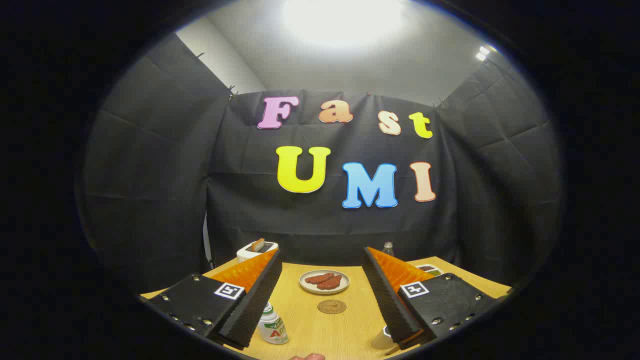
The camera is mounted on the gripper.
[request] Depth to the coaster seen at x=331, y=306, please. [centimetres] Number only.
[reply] 39.1
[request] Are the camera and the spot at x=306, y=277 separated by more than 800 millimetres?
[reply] no
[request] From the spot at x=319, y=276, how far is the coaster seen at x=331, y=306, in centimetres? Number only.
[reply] 20.3
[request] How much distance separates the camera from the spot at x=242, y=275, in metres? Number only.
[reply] 0.091
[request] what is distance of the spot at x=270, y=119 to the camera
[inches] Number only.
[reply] 38.3
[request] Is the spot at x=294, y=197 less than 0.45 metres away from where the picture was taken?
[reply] no
